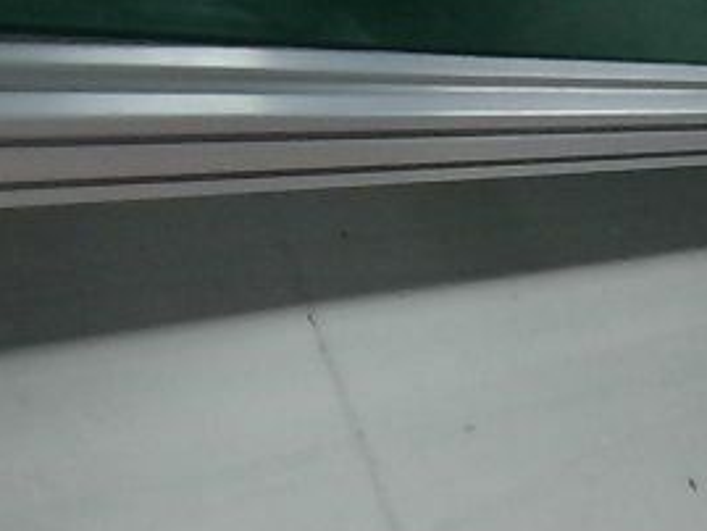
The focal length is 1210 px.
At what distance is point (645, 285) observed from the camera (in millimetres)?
701

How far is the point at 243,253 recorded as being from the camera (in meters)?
0.54

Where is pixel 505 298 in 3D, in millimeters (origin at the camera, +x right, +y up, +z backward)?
(79, -17, -629)

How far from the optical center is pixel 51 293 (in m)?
0.48

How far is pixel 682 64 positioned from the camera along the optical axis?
431mm

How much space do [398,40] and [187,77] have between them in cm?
7.3

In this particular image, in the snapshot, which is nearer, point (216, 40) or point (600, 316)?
point (216, 40)

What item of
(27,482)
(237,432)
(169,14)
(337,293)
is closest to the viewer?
(169,14)

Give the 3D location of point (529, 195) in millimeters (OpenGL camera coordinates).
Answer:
(98, 39, -679)

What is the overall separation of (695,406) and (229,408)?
0.30 metres

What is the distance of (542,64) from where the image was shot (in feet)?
1.24

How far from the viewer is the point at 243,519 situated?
482mm

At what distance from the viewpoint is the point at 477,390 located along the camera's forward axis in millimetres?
586

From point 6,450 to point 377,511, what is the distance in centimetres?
16.0

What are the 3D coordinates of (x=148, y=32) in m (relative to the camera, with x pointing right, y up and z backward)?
(-0.047, 0.053, -0.291)

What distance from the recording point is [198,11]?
30.2 centimetres

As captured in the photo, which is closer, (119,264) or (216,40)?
(216,40)

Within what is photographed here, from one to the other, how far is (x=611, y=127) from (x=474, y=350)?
0.22 metres

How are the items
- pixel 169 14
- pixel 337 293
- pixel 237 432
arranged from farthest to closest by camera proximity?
1. pixel 337 293
2. pixel 237 432
3. pixel 169 14

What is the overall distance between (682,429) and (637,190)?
0.518 ft

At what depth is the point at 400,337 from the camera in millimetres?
574

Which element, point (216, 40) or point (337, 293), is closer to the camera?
point (216, 40)

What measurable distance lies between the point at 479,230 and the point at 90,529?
0.28 meters
